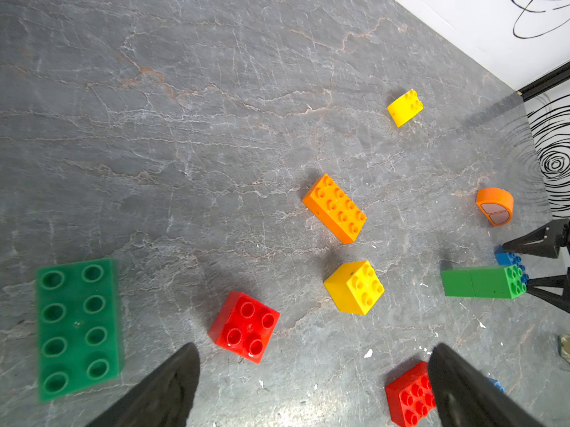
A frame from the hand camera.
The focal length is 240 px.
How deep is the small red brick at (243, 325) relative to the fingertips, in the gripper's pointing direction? Measured along the approach axis, the fingertips are short of the small red brick at (243, 325) by 4.4 cm.
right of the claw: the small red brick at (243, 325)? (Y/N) N
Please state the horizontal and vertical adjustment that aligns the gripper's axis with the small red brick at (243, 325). The alignment correction needed for the small red brick at (243, 325) in the end effector's frame is 4.6 cm left and 3.8 cm down.
